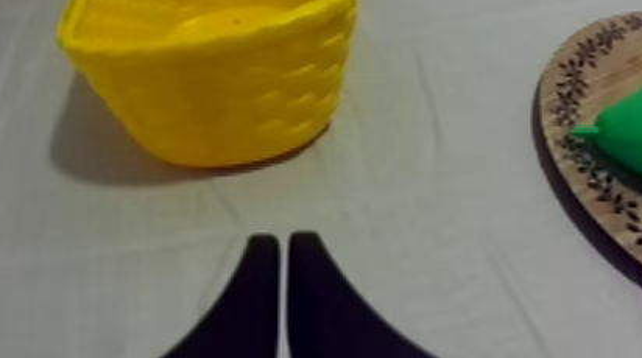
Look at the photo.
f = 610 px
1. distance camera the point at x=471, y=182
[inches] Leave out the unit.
15.0
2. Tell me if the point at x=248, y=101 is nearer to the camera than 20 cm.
No
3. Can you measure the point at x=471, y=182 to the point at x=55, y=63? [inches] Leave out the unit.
15.2
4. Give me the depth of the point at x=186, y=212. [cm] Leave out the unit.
38.0
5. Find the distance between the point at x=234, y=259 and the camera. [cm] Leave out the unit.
34.9
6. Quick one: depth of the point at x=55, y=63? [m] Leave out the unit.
0.517
